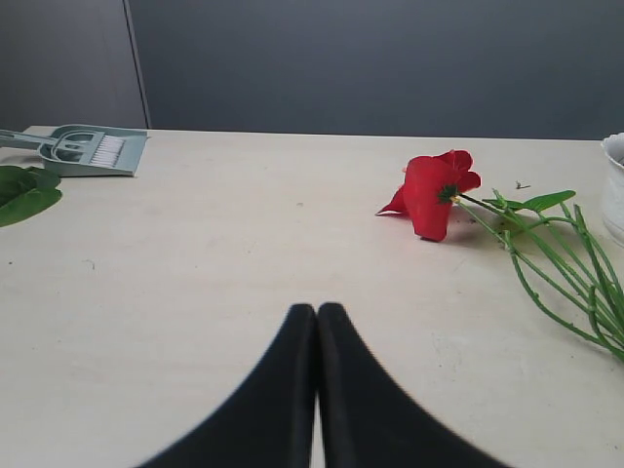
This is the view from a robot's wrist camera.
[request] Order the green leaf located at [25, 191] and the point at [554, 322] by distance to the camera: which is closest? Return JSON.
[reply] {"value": "point at [554, 322]"}
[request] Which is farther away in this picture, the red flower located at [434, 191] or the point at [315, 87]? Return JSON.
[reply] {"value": "point at [315, 87]"}
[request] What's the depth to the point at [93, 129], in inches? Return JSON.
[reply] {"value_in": 25.1}
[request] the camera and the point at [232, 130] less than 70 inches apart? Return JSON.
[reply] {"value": true}
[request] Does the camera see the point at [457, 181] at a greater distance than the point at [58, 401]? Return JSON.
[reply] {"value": true}
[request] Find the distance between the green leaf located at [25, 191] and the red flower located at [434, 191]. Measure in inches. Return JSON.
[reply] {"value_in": 16.4}
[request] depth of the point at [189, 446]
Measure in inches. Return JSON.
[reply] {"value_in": 2.4}
